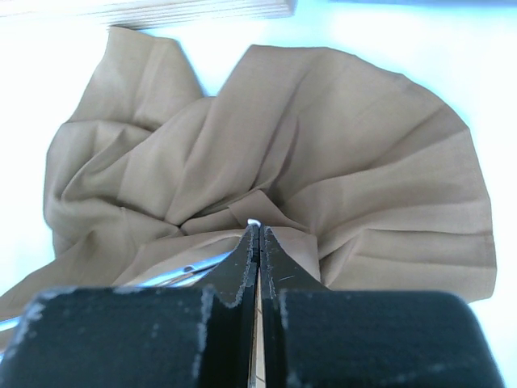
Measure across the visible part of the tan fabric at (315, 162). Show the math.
Actual size ~ 38.3 cm
Edges: (47, 173), (475, 156)
Apparent size = sqrt((475 - 47)**2 + (173 - 156)**2) = 428 px
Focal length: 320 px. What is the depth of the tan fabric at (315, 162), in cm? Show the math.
Depth = focal length * actual size / apparent size = 320 * 38.3 / 428 = 28.6 cm
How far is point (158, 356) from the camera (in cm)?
3.0
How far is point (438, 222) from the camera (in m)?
0.247
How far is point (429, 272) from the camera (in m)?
0.249
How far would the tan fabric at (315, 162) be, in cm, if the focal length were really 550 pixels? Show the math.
Depth = focal length * actual size / apparent size = 550 * 38.3 / 428 = 49.2 cm
